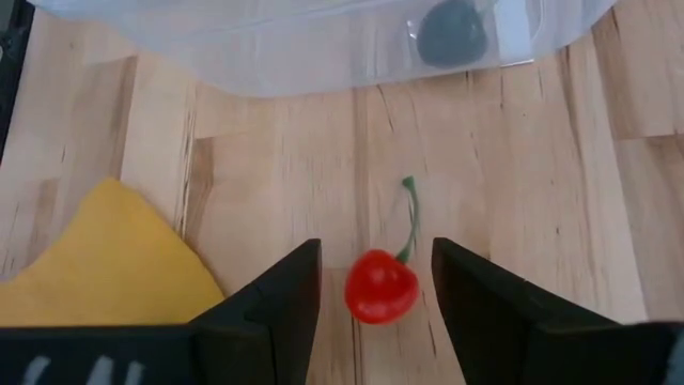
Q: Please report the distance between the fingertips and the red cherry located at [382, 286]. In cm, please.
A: About 1.3 centimeters.
